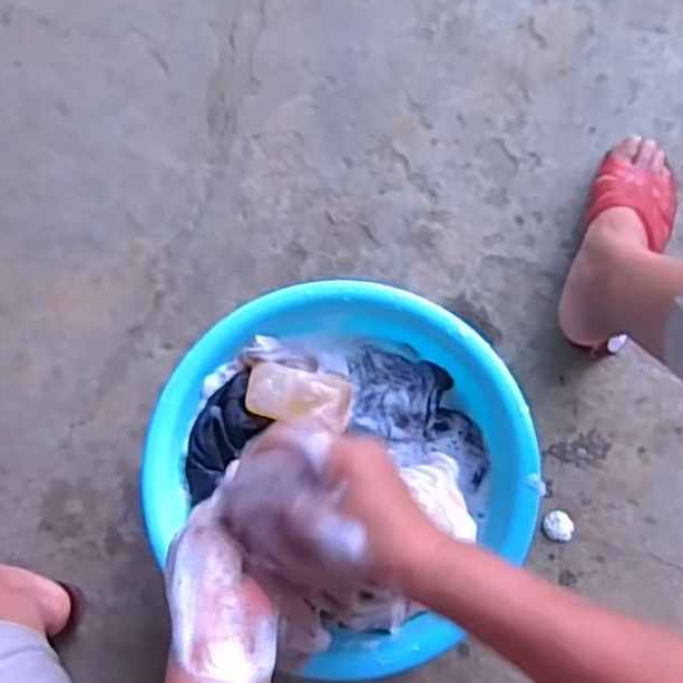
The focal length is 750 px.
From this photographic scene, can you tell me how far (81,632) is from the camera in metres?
0.81

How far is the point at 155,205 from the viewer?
907 millimetres

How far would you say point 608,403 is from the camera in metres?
0.81

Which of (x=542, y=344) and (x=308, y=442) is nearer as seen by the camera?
(x=308, y=442)

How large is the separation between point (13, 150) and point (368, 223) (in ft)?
1.49

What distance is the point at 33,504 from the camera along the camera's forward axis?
846mm

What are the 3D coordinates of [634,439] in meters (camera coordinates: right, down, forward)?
(0.311, 0.107, 0.796)

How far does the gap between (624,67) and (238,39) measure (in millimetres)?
446

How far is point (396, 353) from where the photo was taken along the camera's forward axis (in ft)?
2.44

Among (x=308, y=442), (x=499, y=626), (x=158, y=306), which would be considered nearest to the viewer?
(x=499, y=626)

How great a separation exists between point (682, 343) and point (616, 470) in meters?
0.25

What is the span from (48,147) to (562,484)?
0.73 metres

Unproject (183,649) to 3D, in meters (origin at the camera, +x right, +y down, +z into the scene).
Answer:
(-0.090, 0.175, 0.406)

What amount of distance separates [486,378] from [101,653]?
525 millimetres

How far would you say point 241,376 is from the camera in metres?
0.74

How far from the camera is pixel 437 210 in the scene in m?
0.88

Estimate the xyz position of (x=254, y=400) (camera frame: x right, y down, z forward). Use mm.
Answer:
(-84, 59, 720)

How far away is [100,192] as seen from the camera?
36.27 inches

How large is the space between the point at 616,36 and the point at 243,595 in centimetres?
76.8

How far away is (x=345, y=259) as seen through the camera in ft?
2.84

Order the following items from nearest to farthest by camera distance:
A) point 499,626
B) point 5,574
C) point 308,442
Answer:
point 499,626 < point 308,442 < point 5,574

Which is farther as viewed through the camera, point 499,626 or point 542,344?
point 542,344

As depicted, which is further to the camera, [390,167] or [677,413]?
[390,167]
